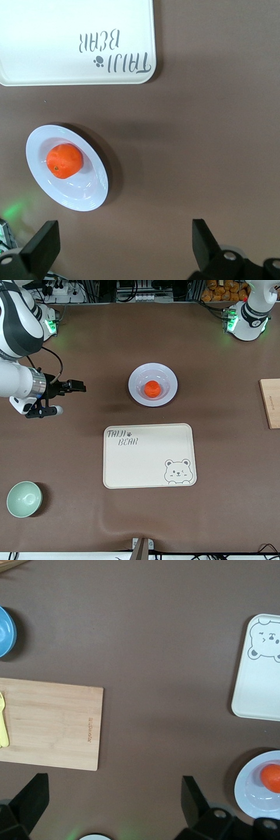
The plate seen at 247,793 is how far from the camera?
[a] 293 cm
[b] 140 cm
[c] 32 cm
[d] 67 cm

[d] 67 cm

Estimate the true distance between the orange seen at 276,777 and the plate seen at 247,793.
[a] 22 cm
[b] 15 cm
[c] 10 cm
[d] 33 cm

[c] 10 cm

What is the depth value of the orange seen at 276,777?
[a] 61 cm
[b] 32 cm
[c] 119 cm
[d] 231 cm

[a] 61 cm

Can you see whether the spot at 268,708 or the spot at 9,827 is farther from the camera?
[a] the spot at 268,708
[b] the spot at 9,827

[a] the spot at 268,708

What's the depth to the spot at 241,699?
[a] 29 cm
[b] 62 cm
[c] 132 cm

[b] 62 cm

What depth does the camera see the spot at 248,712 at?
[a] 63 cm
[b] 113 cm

[a] 63 cm

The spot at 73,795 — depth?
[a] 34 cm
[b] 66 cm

[b] 66 cm

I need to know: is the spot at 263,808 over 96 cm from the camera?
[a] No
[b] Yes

[a] No

